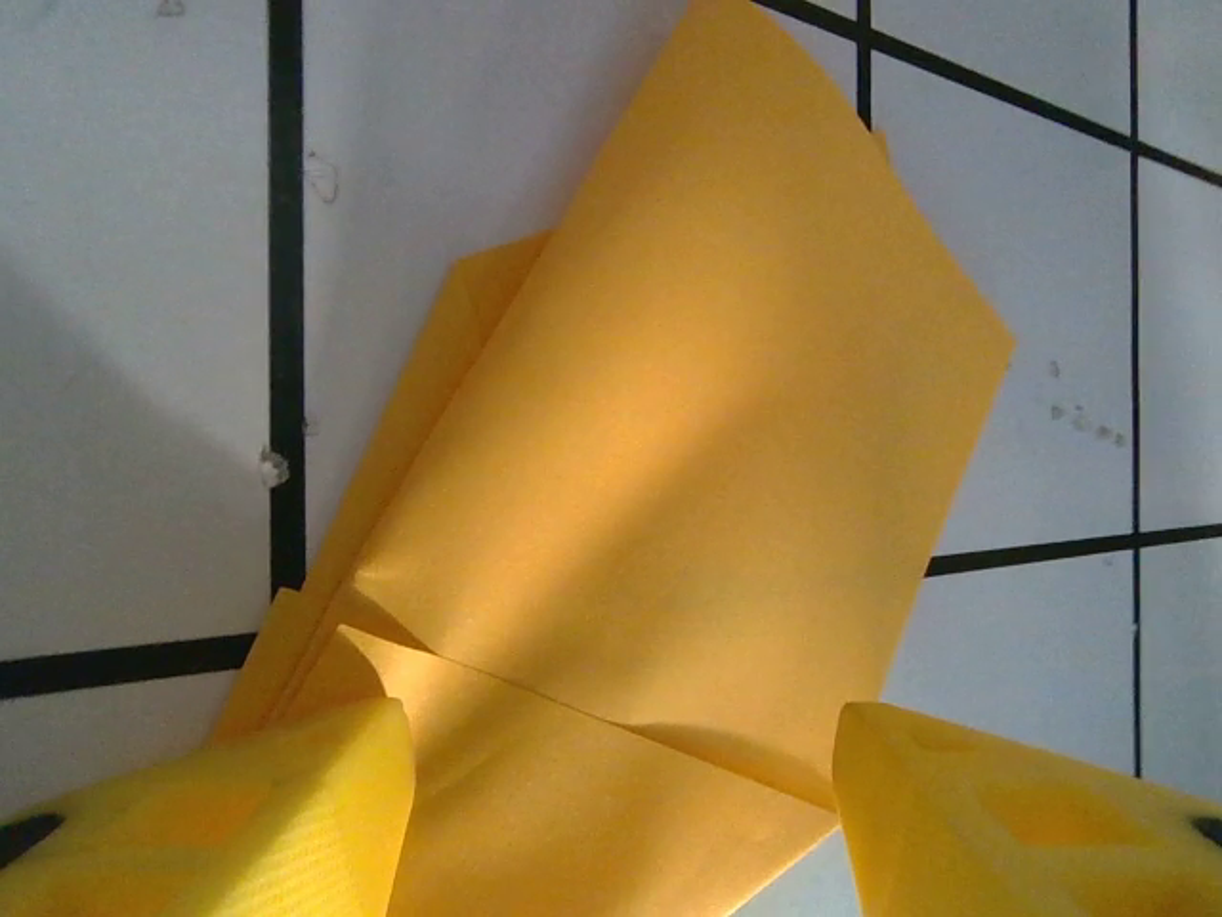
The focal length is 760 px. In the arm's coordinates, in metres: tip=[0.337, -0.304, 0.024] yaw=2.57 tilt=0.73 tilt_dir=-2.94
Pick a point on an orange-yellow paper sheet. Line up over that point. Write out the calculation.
Orange-yellow paper sheet: at (663, 467)
Spot straight below the gripper: (563, 708)
Gap right in the image ≈ 0.016 m
Gap up in the image ≈ 0.034 m
Image right, in the arm's axes = (cos(yaw), sin(yaw)) = (cos(2.57), sin(2.57)) = (-0.841, 0.541)
Image up, in the arm's axes = (-sin(yaw), cos(yaw)) = (-0.541, -0.841)
Move = gap right × image right + gap up × image up = 0.016 × (-0.841, 0.541) + 0.034 × (-0.541, -0.841) = (-0.032, -0.020) m
Target = tip + move = (0.337, -0.304) + (-0.032, -0.020) = (0.305, -0.324) m
Distance to move = √((-0.032)² + (-0.020)²) = 0.038 m
Lined up before the move (within 0.02 m)? 0.038 ≥ 0.02, so no
